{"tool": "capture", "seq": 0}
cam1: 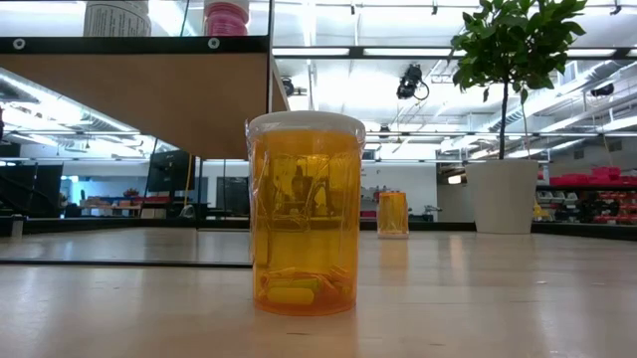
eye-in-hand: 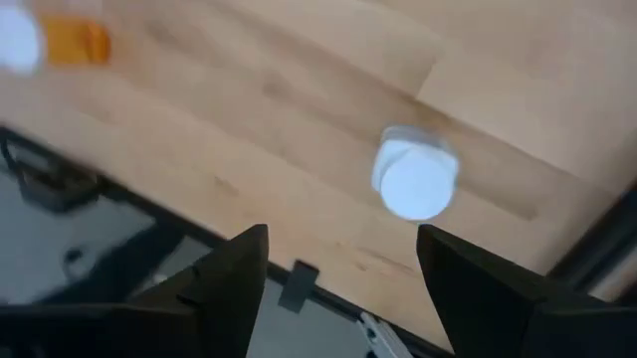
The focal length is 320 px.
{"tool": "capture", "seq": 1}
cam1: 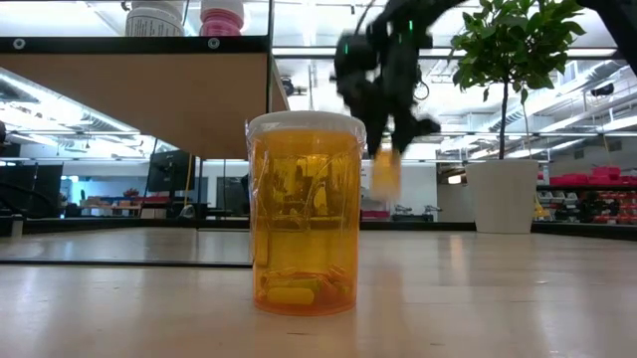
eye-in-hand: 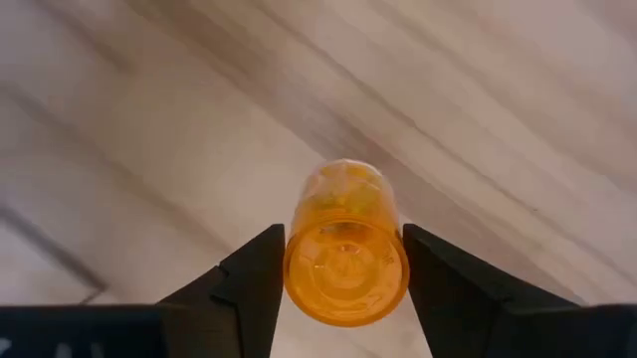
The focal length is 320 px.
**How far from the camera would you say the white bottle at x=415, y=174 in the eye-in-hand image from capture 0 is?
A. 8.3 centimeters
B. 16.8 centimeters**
B. 16.8 centimeters

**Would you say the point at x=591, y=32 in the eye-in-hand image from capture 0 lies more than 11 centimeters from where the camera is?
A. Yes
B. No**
A. Yes

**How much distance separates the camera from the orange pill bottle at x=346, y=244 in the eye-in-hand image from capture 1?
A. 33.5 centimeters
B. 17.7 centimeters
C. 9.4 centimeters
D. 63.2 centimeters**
C. 9.4 centimeters

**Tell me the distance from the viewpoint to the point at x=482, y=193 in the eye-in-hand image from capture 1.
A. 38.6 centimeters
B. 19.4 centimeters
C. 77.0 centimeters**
B. 19.4 centimeters

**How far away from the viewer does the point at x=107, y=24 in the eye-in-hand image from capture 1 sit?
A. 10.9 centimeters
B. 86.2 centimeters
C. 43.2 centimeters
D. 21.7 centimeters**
D. 21.7 centimeters

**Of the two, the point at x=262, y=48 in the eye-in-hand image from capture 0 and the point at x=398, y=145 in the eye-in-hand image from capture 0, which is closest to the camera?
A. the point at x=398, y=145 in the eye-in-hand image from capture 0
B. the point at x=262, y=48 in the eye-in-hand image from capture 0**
A. the point at x=398, y=145 in the eye-in-hand image from capture 0

